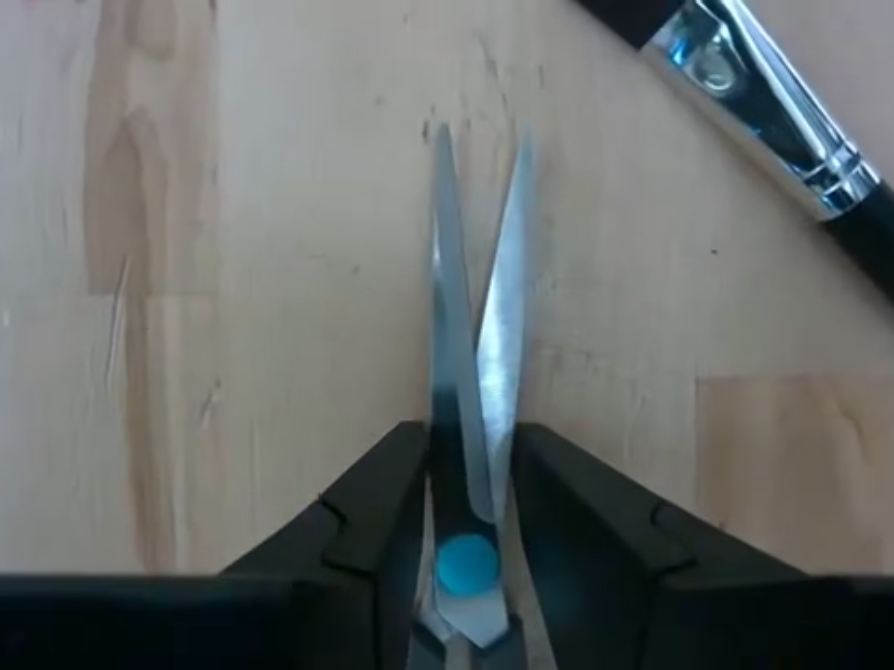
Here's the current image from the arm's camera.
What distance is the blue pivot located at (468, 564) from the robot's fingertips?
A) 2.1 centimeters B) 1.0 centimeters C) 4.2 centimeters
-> A
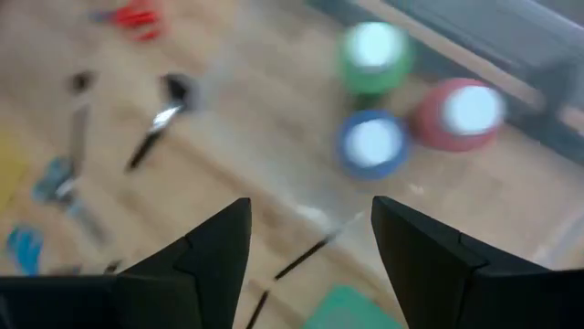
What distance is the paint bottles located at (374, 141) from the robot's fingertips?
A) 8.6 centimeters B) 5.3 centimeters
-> A
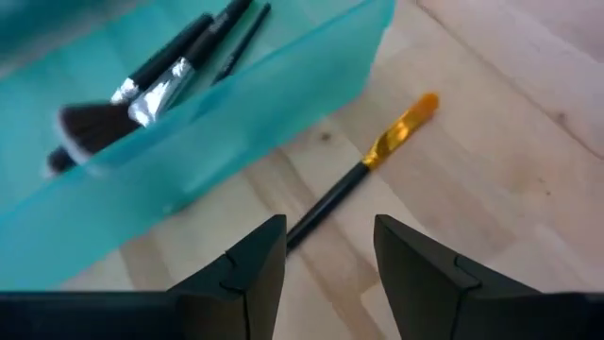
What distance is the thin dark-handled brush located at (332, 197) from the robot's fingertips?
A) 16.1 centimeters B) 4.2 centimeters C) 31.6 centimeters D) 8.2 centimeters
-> B
